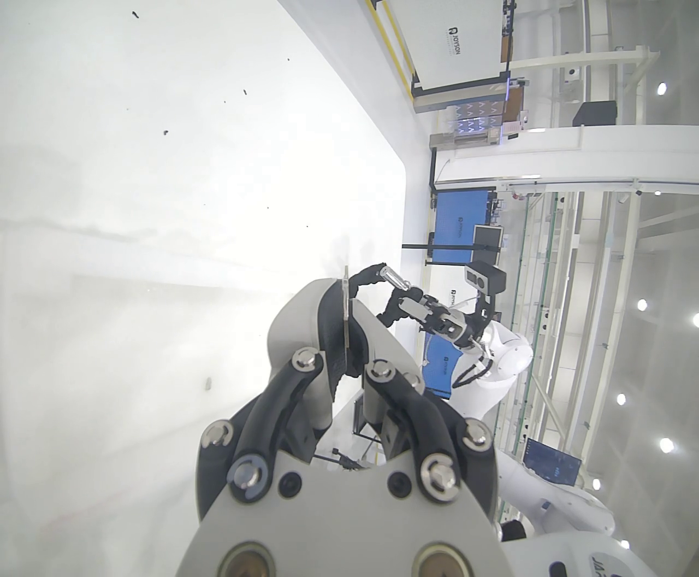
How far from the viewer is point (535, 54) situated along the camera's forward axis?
3022mm

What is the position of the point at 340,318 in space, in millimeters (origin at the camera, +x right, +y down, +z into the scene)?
(-2, 9, 118)

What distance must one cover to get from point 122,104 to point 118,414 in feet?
0.68

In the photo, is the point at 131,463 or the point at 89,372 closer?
the point at 89,372

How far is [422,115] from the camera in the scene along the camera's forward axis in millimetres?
3360

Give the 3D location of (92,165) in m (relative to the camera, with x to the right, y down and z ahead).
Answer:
(-0.156, -0.082, 0.150)

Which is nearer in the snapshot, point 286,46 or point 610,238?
point 286,46

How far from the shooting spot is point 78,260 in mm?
148

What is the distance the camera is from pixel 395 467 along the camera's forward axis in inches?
2.39

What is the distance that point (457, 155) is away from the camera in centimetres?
376.0

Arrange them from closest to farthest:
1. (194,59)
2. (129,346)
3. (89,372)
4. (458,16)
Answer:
(89,372), (129,346), (194,59), (458,16)

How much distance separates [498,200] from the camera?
3.96m

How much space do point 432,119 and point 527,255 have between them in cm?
262.6

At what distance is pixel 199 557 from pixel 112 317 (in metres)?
0.17

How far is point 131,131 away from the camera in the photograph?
168 millimetres

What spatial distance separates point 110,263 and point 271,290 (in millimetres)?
159

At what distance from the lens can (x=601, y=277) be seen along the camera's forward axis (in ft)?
11.31

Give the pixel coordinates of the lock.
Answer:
[390, 276]
